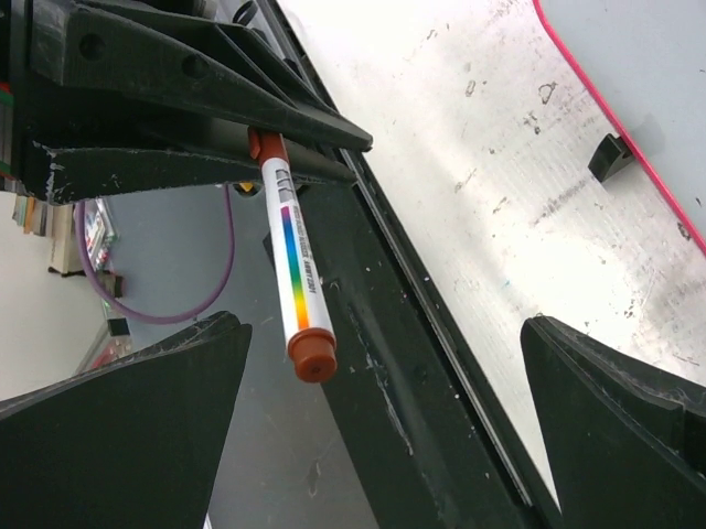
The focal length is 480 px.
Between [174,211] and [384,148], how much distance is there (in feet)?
1.257

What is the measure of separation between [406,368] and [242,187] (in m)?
0.293

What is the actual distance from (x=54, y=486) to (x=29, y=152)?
0.126m

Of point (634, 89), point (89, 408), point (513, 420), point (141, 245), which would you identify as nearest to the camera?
point (89, 408)

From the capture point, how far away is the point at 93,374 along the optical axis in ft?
0.311

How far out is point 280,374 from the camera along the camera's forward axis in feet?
1.636

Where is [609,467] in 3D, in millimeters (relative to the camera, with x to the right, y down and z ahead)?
(49, 39, 88)

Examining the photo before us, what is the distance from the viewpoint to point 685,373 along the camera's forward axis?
243 millimetres

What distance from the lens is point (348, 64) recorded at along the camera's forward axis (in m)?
0.433

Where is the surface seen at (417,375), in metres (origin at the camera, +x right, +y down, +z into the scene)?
(0.051, 0.087, 0.374)

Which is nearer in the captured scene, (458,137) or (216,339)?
(216,339)

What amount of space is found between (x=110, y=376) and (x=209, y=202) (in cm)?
54.0

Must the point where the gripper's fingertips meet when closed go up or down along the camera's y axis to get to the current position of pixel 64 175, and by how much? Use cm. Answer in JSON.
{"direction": "up", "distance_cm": 4.6}

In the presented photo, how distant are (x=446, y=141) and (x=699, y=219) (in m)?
0.178

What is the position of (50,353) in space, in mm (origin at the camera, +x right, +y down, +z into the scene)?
(-1373, 405, 2283)

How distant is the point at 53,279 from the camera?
8.117ft

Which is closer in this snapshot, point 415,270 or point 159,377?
point 159,377

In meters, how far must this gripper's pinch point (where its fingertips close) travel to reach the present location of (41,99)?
0.125

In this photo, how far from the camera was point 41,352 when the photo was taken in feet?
7.441

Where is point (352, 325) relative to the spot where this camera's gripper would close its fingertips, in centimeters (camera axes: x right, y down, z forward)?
(-0.9, 3.6, 27.5)

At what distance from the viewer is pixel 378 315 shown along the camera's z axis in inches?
15.91

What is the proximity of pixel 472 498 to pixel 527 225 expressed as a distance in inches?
7.84

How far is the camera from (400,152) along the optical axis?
38.9 centimetres

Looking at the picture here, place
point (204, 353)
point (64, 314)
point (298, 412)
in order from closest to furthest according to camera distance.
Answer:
point (204, 353), point (298, 412), point (64, 314)

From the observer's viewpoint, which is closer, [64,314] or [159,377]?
[159,377]

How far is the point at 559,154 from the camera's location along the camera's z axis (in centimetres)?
29.3

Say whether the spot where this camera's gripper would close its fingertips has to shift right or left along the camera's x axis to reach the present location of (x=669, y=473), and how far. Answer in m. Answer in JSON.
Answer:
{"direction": "right", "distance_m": 0.038}
